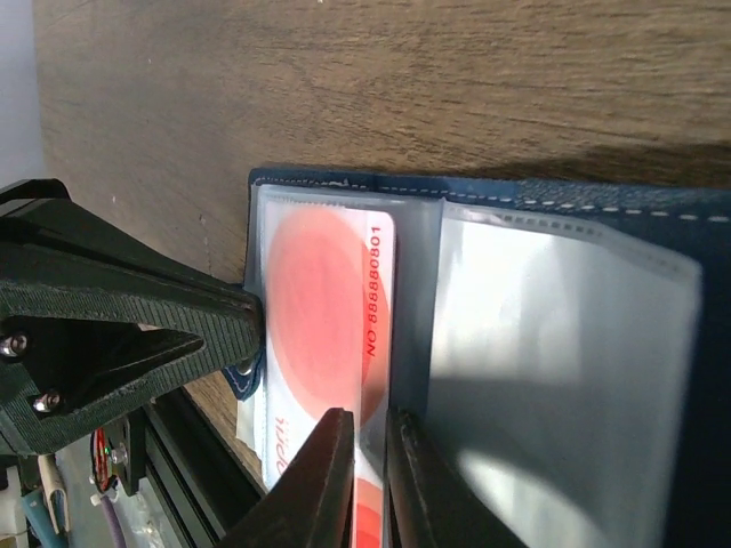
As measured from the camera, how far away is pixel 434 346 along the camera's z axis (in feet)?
0.289

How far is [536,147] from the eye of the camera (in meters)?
0.079

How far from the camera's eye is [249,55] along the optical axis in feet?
0.480

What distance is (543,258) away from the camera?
68 millimetres

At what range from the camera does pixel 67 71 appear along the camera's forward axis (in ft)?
1.148

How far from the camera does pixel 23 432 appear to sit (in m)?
0.128

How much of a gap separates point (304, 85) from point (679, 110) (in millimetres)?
93

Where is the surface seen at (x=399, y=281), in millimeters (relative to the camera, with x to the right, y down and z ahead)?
(7, 2, 91)

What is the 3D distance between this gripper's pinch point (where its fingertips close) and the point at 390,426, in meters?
0.010

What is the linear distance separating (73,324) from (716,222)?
161mm

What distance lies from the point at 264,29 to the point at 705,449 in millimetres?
149

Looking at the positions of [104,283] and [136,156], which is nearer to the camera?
[104,283]

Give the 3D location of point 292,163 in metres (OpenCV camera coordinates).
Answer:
(-0.021, -0.033, 0.134)

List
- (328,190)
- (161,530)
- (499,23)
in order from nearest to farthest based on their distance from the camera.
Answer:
(499,23) < (328,190) < (161,530)

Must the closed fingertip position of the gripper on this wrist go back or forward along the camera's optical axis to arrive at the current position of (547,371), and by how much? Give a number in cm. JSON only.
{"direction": "back", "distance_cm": 2.4}

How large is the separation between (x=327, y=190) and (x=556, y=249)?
0.065m

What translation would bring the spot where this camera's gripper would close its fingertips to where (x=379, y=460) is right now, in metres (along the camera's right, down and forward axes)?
(0.002, 0.006, 0.002)

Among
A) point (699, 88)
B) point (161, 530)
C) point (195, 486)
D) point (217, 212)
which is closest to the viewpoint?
point (699, 88)

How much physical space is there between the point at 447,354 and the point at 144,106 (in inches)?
8.48

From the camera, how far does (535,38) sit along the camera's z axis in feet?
0.252

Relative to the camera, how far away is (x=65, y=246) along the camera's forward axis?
127 mm

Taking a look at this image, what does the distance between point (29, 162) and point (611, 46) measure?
0.633 meters

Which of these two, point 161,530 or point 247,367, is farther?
point 161,530

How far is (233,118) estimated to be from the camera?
15.9 cm

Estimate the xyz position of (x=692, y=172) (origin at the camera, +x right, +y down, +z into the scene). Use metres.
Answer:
(0.047, -0.014, 0.062)

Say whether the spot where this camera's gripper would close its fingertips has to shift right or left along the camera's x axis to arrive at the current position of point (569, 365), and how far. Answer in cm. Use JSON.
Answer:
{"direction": "right", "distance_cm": 3.0}

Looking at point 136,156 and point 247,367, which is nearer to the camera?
point 247,367
